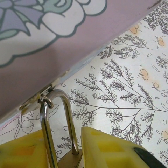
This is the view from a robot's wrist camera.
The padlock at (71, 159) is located 26 millimetres from the end effector's fingertips.
